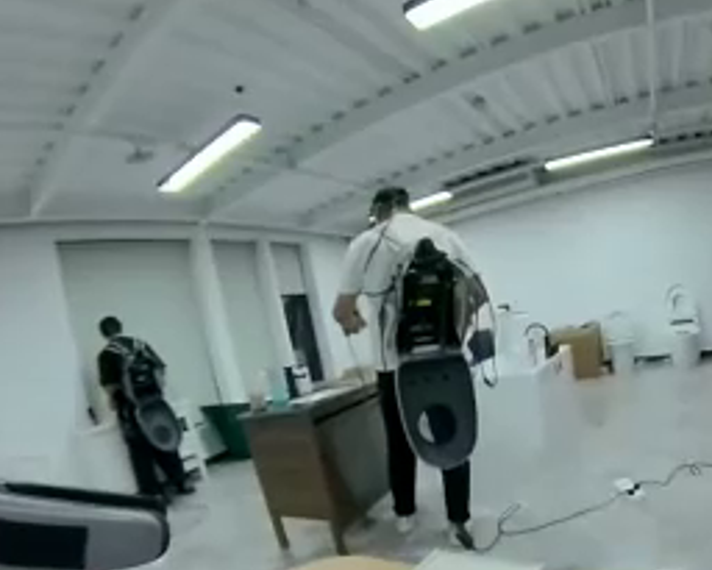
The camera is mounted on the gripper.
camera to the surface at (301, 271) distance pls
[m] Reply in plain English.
Looks like 6.02 m.
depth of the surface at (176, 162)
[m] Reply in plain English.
3.79 m or so.
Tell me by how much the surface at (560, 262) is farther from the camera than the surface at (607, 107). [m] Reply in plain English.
1.45 m more distance.
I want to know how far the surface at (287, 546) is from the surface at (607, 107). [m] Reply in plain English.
About 4.71 m.
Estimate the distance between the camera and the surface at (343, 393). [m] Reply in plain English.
About 1.98 m from the camera.
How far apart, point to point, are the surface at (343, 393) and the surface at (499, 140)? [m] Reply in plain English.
It comes to 3.67 m.
